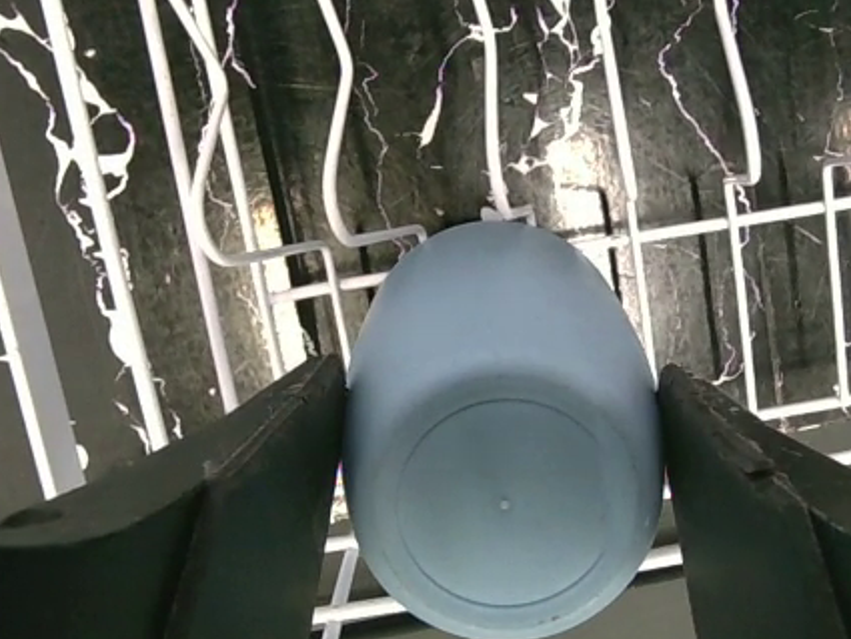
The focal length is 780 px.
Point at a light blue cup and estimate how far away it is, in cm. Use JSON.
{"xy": [503, 437], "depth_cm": 12.1}
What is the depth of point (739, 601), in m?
0.101
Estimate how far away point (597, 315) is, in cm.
14.2
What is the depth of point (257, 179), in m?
0.244
